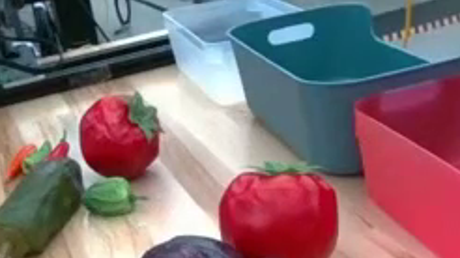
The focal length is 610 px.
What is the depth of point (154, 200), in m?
0.46
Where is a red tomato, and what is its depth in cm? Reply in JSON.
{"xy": [277, 210], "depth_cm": 32.3}
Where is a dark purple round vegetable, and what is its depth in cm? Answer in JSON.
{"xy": [172, 257], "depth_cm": 29.9}
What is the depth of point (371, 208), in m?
0.41
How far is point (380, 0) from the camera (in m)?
3.76
